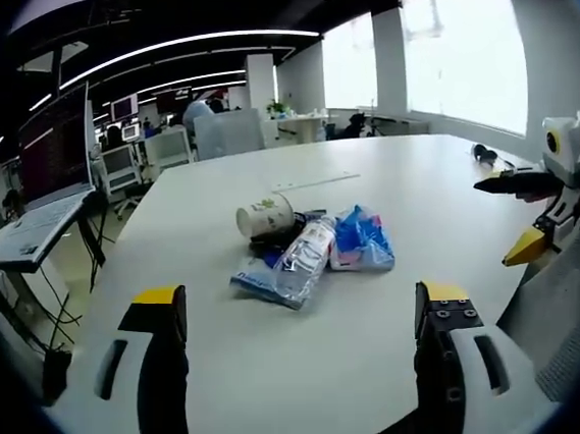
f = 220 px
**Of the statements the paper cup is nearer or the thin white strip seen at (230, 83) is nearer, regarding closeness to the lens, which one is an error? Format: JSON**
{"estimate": "the thin white strip is nearer"}

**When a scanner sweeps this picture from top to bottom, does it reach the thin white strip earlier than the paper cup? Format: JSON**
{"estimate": "yes"}

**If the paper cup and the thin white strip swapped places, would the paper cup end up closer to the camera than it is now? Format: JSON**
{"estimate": "no"}

